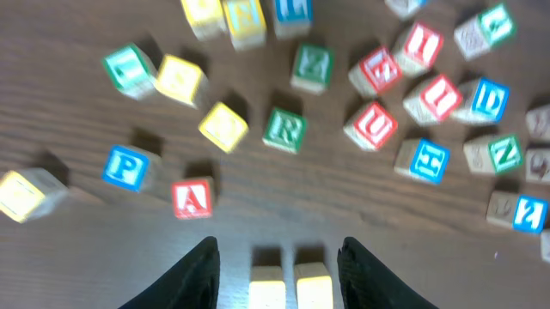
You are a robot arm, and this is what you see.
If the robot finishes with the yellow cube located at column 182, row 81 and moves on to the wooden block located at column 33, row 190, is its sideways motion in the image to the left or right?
left
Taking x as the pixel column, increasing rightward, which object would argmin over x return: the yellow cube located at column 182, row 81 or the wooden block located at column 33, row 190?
the wooden block
